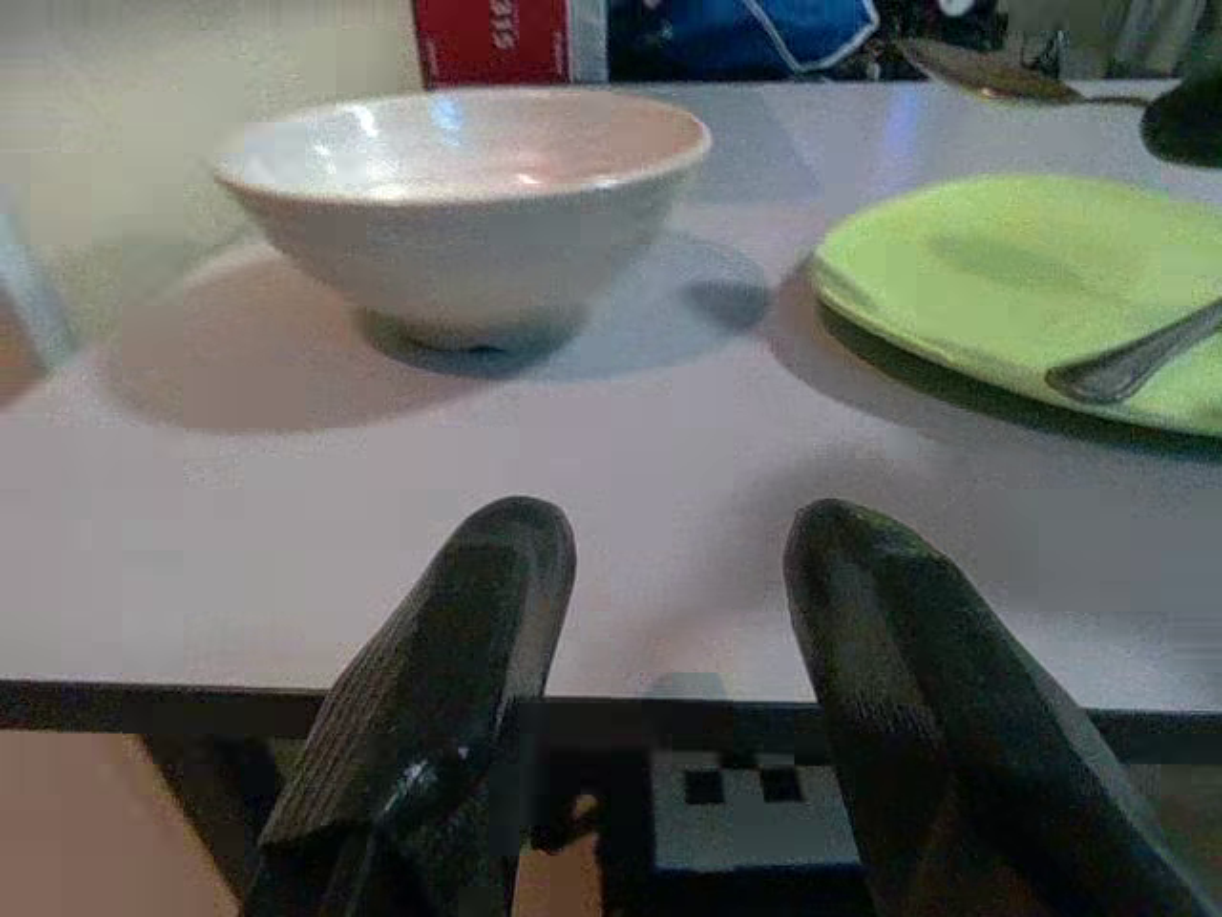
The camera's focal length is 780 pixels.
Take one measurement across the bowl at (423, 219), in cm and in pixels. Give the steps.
True span ≈ 12.2 cm
Edge pixels: (254, 219), (665, 219)
Apparent span = 665 − 254 = 411 px
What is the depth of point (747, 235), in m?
0.383
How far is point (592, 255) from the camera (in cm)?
23.3
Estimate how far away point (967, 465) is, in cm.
22.3
